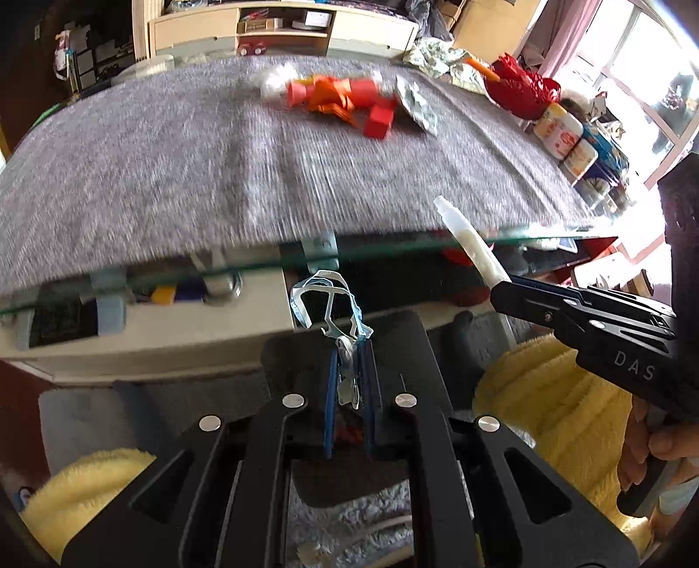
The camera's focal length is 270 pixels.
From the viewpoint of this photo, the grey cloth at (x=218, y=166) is 6.4 in away.
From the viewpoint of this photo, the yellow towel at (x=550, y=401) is 11.0 in away.
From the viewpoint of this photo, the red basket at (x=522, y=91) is 15.1 in away.
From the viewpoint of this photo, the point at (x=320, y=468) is 8.4 in away.
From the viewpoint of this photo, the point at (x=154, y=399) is 14.2 in away.
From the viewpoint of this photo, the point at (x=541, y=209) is 9.3 in away.
